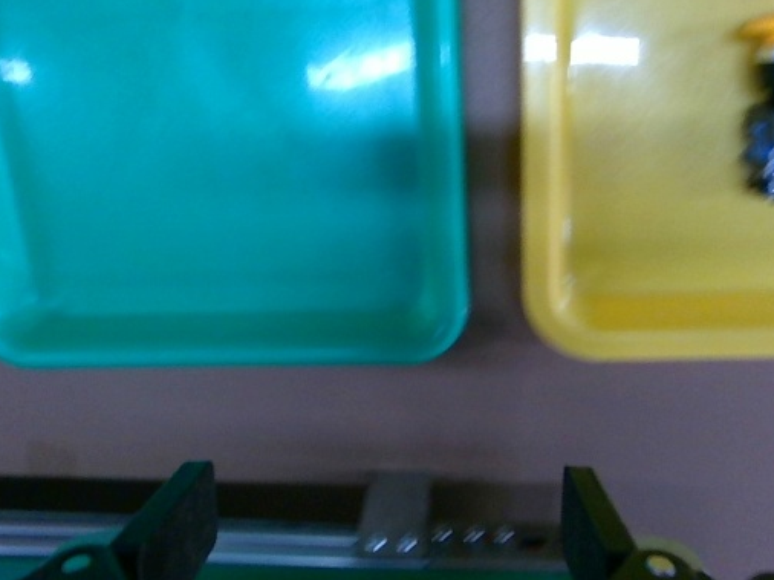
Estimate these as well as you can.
> find the forward offset of the green tray at x=199, y=124 from the fingertips along the gripper's pointing direction
13.8 centimetres
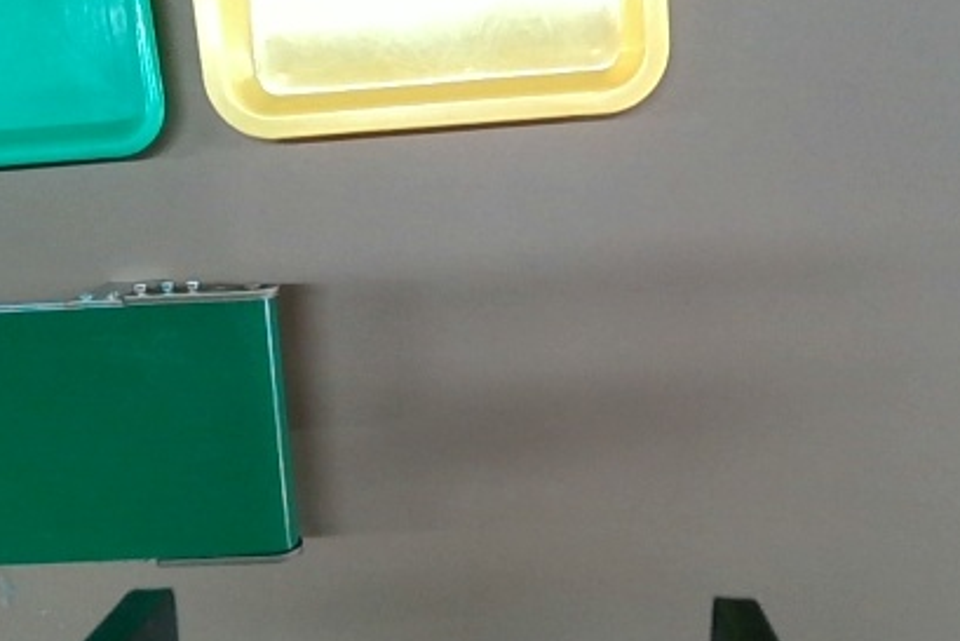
> find the forward offset of the dark-green conveyor belt at x=17, y=437 from the fingertips along the gripper's pointing direction
34.0 centimetres
